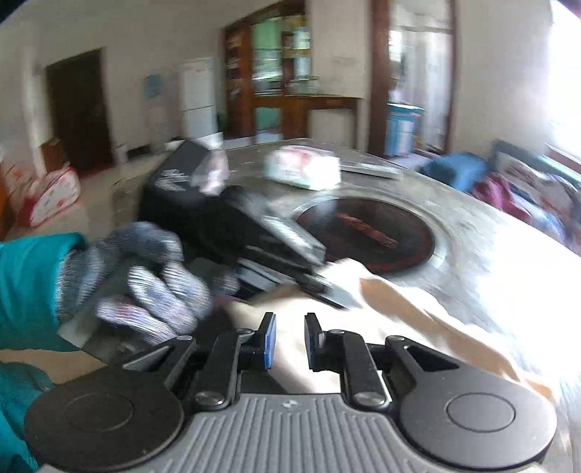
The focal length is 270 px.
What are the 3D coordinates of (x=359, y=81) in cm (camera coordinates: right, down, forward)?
(66.3, -151.5, 229.7)

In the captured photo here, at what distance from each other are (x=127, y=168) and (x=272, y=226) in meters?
4.21

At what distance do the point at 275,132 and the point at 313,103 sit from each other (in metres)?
2.18

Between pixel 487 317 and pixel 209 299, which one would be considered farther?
pixel 487 317

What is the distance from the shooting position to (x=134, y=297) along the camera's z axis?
16.1 cm

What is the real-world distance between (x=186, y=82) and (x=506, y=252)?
178.23 inches

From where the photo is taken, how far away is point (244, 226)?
0.635 feet

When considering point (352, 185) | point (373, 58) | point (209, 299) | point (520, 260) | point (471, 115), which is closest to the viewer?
point (209, 299)

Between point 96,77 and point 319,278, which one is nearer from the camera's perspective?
point 319,278

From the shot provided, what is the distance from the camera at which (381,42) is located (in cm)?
193.9

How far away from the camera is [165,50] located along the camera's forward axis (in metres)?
3.54

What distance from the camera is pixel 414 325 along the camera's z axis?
22.0cm

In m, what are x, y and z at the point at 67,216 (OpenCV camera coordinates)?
(-2.448, -0.269, 2.252)

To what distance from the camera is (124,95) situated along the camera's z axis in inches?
138.71

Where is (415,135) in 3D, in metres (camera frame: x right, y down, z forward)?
(1.894, -1.549, 3.642)

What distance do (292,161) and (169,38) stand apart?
4.90 m

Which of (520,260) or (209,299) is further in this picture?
(520,260)

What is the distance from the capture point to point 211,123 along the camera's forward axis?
163.71 inches

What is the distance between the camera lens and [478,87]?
1.42 metres

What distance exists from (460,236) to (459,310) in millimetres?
186

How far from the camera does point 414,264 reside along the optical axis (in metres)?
0.34

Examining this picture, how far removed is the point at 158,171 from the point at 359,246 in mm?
280

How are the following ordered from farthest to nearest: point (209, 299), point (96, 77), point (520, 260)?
point (96, 77)
point (520, 260)
point (209, 299)
